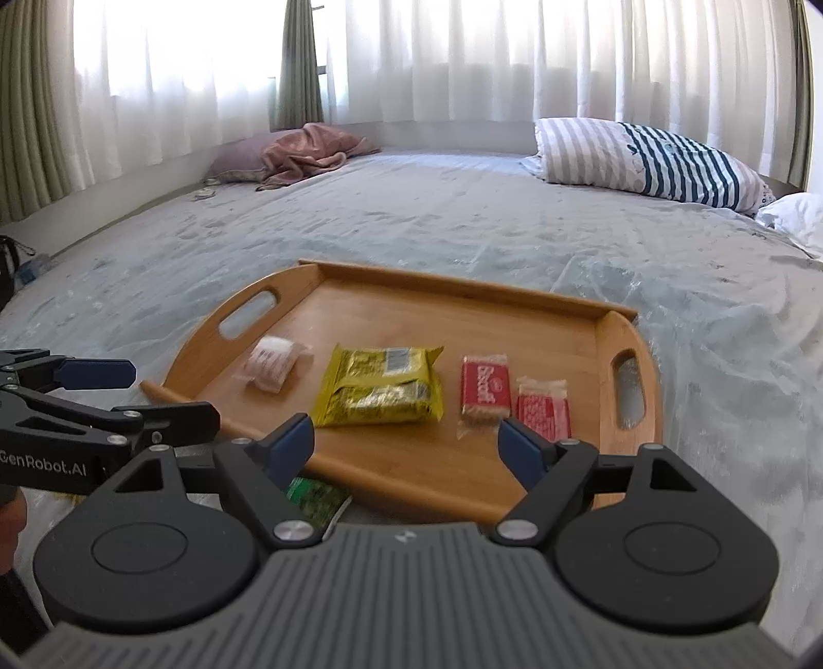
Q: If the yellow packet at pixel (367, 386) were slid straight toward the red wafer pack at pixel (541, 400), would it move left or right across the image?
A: right
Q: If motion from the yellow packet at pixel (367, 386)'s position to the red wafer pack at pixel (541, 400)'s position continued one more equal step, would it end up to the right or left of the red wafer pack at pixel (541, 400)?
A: right
